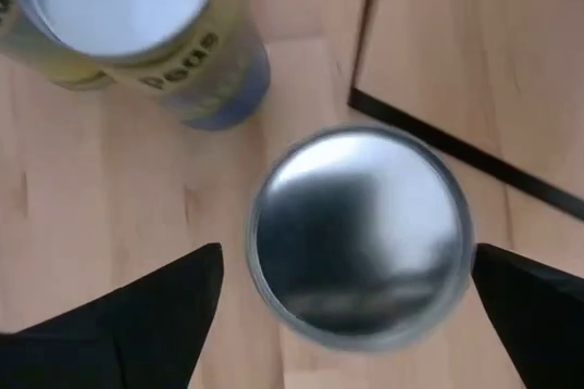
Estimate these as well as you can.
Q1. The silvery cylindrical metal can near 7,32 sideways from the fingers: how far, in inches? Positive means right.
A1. -5.6

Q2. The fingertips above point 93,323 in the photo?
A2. yes

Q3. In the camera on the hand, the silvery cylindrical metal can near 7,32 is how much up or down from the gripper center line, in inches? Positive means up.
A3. 2.7

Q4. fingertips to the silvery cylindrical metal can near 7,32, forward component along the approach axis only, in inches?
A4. 2.6

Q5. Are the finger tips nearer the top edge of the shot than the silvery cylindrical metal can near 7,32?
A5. no

